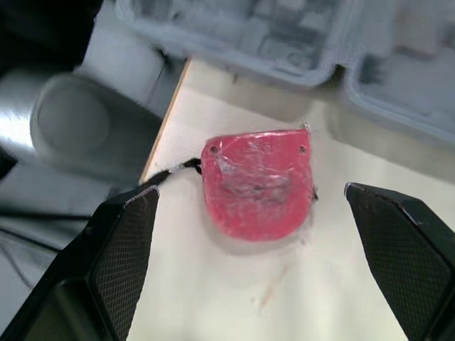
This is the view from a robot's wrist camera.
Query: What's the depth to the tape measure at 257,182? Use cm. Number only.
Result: 14.1
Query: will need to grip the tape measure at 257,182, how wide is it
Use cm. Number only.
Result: 5.6
